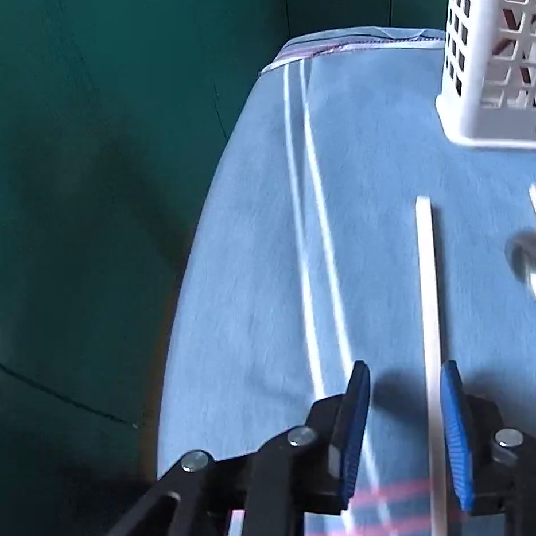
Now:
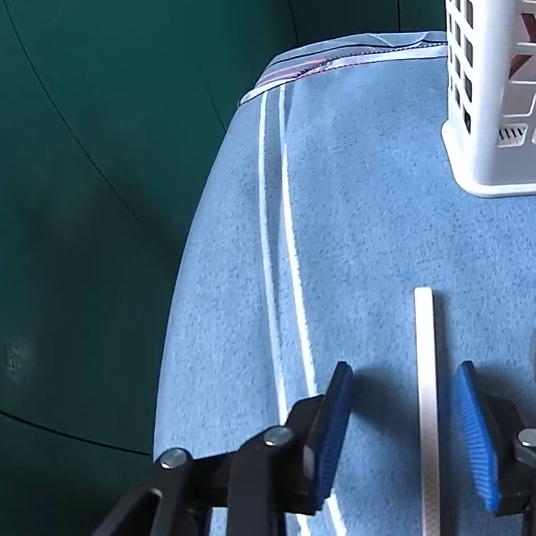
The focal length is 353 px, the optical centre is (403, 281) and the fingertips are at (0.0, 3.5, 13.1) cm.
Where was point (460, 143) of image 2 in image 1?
[451, 107]
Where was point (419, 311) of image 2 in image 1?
[419, 215]
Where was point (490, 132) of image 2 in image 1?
[476, 96]
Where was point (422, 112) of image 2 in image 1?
[419, 87]
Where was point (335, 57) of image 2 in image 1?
[346, 43]
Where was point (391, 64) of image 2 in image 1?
[394, 50]
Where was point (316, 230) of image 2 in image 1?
[336, 160]
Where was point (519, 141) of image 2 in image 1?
[497, 104]
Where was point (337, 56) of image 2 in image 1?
[347, 42]
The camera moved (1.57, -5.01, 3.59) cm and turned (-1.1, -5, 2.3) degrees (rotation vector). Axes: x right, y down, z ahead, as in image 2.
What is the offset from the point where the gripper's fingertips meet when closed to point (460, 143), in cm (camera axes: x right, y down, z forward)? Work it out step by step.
Same point in image 1: (451, 107)
Lens distortion: too large to triangulate
Estimated depth ≈ 17.0 cm
Right of the camera ≈ 2.9 cm
Down from the camera ≈ -7.1 cm
Offset = (right, down, depth) − fingertips = (2.9, -7.1, 17.0) − (0.0, 3.5, 13.1) = (2.9, -10.6, 3.9) cm
Would closing now pinch that exact spot? no
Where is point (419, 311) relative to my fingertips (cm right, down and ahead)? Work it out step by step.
Same point in image 1: (419, 215)
Lens distortion: small
Without the rotation = (419, 215) rotated by (1.1, 5, -2.3) degrees = (447, 206)
Parallax in y = 206 − 311 = -105 px
Pixels from centre = 206 − 281 = -75 px
Depth = (focal length × move down − pixels from centre × move ahead) ÷ parallax = (353 × (-5.01) − (-75) × 3.59) ÷ (-105) = (-1768.53 − (-269.25)) ÷ (-105) = -1499.28 ÷ (-105) = 14.3 cm
Right of the camera = (x − centre x) × depth ÷ focal length = (419 − 403) × 14.3 ÷ 353 = 0.6 cm
Down from the camera = (y − centre y) × depth ÷ focal length = (311 − 281) × 14.3 ÷ 353 = 1.2 cm
Offset = (right, down, depth) − fingertips = (0.6, 1.2, 14.3) − (0.0, 3.5, 13.1) = (0.6, -2.3, 1.2) cm
Would closing now pinch that exact spot? no
